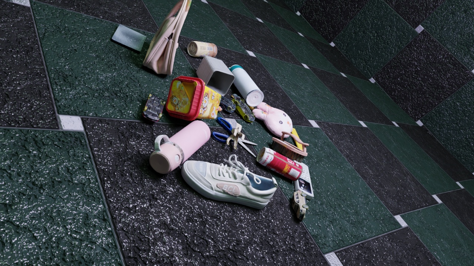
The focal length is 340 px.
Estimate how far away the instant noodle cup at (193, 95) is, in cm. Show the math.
Edge pixels: (167, 98), (221, 98)
True size across the line of sight ≈ 15.0 cm
Apparent size = 221 - 167 = 54 px
Depth = focal length × true size / apparent size = 340 × 15.0 / 54 = 94.4 cm
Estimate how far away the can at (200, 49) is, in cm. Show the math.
Edge pixels: (187, 49), (217, 49)
True size across the line of sight ≈ 11.8 cm
Apparent size = 217 - 187 = 30 px
Depth = focal length × true size / apparent size = 340 × 11.8 / 30 = 133.7 cm
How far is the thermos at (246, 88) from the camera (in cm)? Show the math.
Edge pixels: (229, 67), (259, 104)
True size across the line of sight ≈ 17.6 cm
Apparent size = √((259 - 229)² + (104 - 67)²) = 48 px
Depth = focal length × true size / apparent size = 340 × 17.6 / 48 = 124.7 cm
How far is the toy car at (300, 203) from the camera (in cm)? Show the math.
Edge pixels: (297, 190), (302, 219)
True size across the line of sight ≈ 8.1 cm
Apparent size = √((302 - 297)² + (219 - 190)²) = 29 px
Depth = focal length × true size / apparent size = 340 × 8.1 / 29 = 95.0 cm
